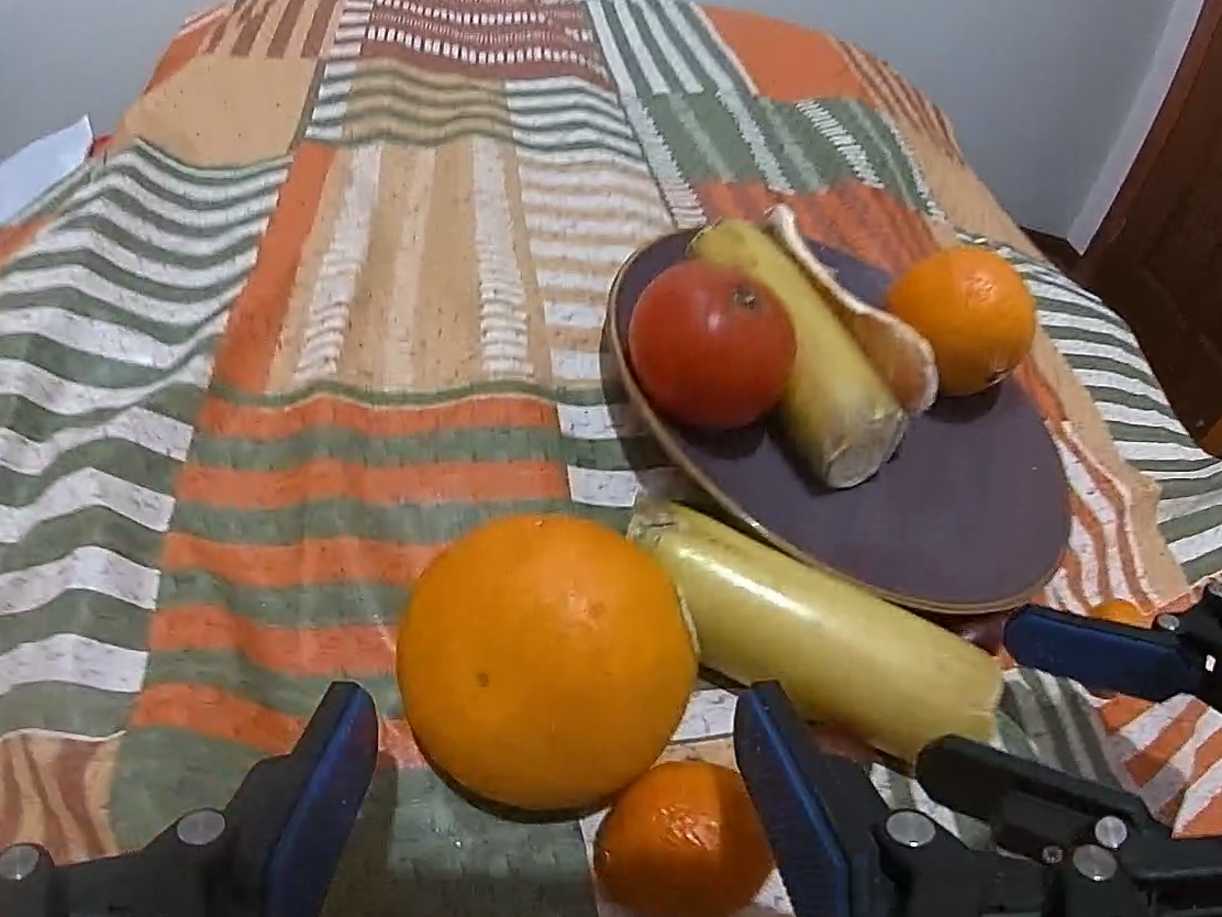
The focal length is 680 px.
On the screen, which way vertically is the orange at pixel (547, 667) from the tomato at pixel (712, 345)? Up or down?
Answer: down
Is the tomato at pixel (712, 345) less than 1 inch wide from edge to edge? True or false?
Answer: False
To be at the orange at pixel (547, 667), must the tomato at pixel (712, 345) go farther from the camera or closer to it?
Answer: closer
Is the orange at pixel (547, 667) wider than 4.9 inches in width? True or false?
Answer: False
